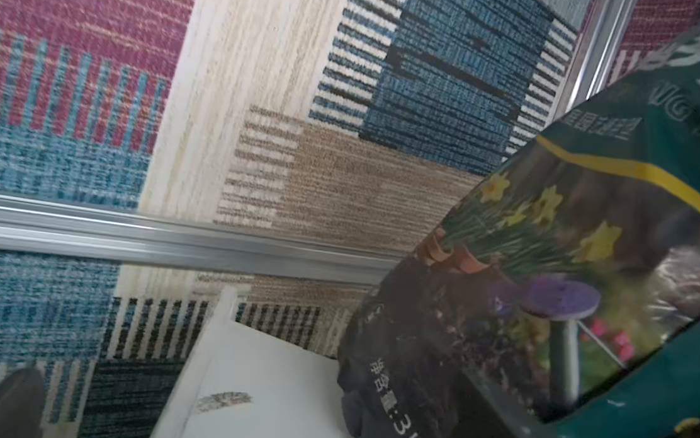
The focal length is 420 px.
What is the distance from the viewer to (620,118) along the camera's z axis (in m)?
0.245

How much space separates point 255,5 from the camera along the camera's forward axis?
33.8 cm

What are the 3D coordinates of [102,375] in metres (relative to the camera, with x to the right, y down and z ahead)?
(-0.235, 0.141, 0.384)

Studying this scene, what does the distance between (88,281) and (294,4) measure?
29.5 cm

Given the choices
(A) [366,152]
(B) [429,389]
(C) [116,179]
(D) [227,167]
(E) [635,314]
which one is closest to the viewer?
(E) [635,314]

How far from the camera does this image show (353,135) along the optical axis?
0.463 m

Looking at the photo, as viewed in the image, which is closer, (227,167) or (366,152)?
(227,167)

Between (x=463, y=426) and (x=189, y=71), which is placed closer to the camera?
(x=463, y=426)

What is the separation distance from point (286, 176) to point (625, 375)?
296mm

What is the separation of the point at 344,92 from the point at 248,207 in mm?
147

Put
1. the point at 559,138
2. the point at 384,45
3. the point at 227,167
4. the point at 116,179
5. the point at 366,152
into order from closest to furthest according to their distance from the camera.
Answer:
the point at 559,138 → the point at 116,179 → the point at 227,167 → the point at 384,45 → the point at 366,152

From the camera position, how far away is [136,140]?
31.9 cm

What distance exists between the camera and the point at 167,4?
29.3 centimetres

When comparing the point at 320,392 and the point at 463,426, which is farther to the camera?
the point at 320,392

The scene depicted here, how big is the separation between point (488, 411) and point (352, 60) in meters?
0.378

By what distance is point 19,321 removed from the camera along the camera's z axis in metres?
0.316

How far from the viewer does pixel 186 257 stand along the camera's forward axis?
0.367 meters

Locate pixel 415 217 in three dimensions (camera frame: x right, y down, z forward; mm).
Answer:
(76, -5, 575)

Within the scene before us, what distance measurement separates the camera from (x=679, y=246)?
0.210 meters

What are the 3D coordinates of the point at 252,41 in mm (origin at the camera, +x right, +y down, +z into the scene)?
(-85, -145, 350)

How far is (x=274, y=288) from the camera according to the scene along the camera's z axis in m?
0.478

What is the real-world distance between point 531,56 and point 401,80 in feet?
0.737

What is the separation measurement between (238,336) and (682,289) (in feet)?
0.795
